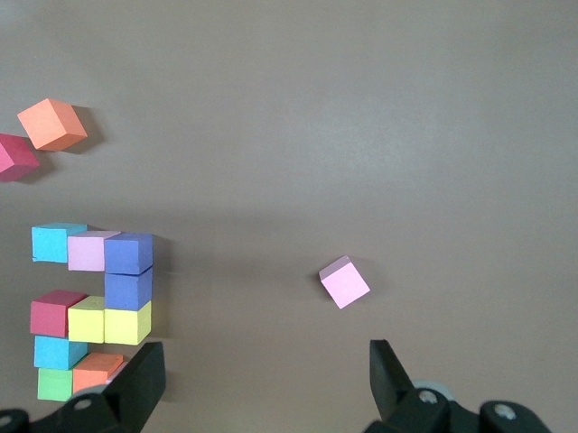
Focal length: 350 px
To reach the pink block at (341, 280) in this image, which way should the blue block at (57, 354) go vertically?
up
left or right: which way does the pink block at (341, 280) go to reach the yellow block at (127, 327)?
left
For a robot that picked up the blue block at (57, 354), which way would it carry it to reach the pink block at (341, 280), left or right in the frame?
right
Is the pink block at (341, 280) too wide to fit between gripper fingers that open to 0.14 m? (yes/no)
no
